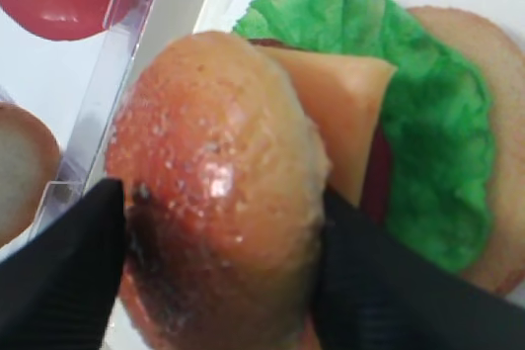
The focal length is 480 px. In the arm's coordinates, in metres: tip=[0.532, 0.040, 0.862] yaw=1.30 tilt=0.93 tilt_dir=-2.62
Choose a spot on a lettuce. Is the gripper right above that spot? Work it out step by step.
Lettuce: at (438, 101)
Spot straight below the gripper: (210, 210)
Gap right in the picture ≈ 0.041 m
Gap up in the picture ≈ 0.031 m
Picture right, in the arm's axes = (cos(yaw), sin(yaw)) = (cos(1.30), sin(1.30)) = (0.267, 0.964)
Picture up, in the arm's axes = (-sin(yaw), cos(yaw)) = (-0.964, 0.267)
Move = gap right · picture right + gap up · picture up = 0.041 · (0.267, 0.964) + 0.031 · (-0.964, 0.267) = (-0.019, 0.048) m
Goal = tip + move = (0.532, 0.040) + (-0.019, 0.048) = (0.513, 0.088) m
Distance to move = √((-0.019)² + 0.048²) = 0.052 m
Lined up (within 0.02 m)? 0.052 ≥ 0.02, so no
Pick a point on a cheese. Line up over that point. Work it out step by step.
Cheese: at (341, 89)
Spot straight below the gripper: (210, 210)
Gap right in the picture ≈ 0.030 m
Gap up in the picture ≈ 0.029 m
Picture right, in the arm's axes = (cos(yaw), sin(yaw)) = (cos(1.30), sin(1.30)) = (0.267, 0.964)
Picture up, in the arm's axes = (-sin(yaw), cos(yaw)) = (-0.964, 0.267)
Move = gap right · picture right + gap up · picture up = 0.030 · (0.267, 0.964) + 0.029 · (-0.964, 0.267) = (-0.020, 0.037) m
Goal = tip + move = (0.532, 0.040) + (-0.020, 0.037) = (0.512, 0.077) m
Distance to move = √((-0.020)² + 0.037²) = 0.042 m
Already lined up (within 0.02 m)? 0.042 ≥ 0.02, so no
